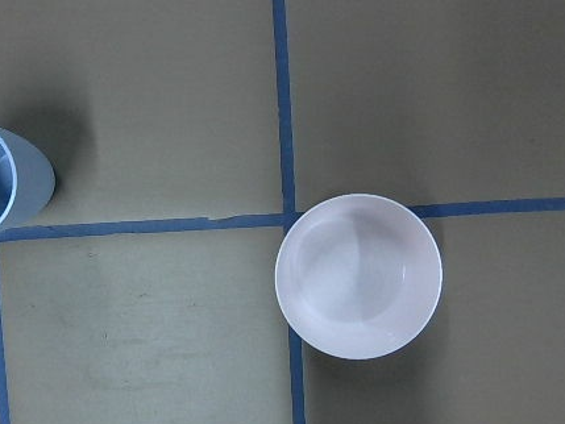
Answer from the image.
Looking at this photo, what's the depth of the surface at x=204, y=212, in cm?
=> 49.1
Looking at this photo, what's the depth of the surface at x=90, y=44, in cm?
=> 47.6
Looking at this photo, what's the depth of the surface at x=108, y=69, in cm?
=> 47.8
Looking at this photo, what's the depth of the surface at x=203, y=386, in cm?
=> 50.1
